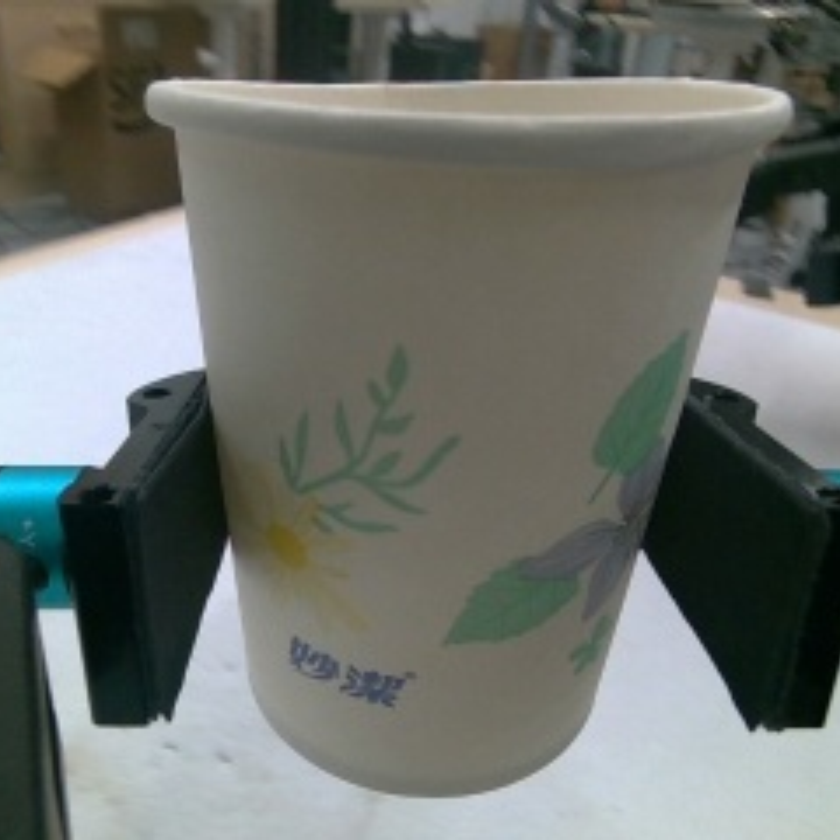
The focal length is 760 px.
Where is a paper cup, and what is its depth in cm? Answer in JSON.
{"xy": [460, 236], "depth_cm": 6.1}
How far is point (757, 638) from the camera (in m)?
0.079
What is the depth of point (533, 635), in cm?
8.1
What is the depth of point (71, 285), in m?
0.451
